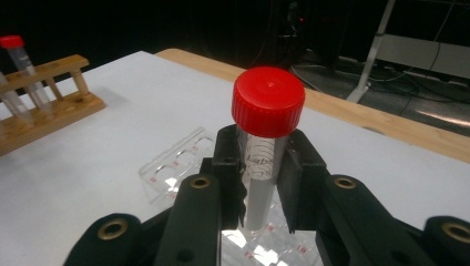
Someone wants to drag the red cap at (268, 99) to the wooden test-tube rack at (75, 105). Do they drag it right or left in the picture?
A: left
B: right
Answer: A: left
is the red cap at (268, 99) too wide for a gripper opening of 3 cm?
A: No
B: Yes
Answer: A: No
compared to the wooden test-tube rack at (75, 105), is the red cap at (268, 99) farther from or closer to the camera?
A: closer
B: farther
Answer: A: closer
